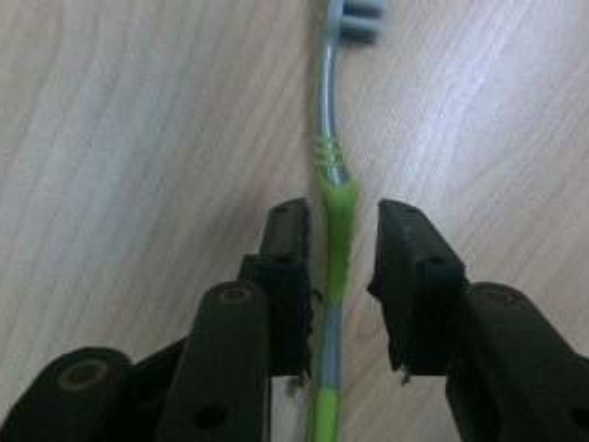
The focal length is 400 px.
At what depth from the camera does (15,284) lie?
0.134 metres

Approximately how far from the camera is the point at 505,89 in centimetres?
11.8

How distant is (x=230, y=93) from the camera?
12.0 cm

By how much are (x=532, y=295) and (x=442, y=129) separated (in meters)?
0.065

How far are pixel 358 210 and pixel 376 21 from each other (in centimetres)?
5.5

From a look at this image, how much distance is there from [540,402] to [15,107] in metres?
0.147

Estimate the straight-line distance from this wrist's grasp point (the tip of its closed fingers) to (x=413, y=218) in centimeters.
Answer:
2.7

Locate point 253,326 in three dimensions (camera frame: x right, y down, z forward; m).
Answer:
(-0.007, 0.017, 0.065)

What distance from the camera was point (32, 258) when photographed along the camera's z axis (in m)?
0.132

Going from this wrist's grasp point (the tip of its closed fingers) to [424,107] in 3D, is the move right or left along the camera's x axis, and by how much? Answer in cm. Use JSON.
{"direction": "right", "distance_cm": 2.6}

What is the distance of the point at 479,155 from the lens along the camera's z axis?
0.402 ft

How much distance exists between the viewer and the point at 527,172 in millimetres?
124

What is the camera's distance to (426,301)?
0.074 metres

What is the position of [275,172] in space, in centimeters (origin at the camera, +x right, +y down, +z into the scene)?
(-0.6, -1.5, 12.5)

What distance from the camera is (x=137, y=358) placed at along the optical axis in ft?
0.458

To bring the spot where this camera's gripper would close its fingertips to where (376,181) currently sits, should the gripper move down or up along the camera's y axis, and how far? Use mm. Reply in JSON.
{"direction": "up", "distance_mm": 19}

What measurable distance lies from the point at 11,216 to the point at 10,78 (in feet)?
0.139

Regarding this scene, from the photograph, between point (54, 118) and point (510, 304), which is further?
point (54, 118)

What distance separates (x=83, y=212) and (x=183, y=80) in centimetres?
5.3

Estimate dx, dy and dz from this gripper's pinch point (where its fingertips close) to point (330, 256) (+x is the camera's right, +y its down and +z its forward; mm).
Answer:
(-2, 5, 14)

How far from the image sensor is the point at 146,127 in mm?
122

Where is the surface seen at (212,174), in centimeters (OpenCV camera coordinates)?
(-2.6, -1.5, 12.6)

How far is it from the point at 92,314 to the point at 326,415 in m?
0.086

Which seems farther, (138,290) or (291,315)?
(138,290)

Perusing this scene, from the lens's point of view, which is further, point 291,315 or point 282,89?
point 282,89
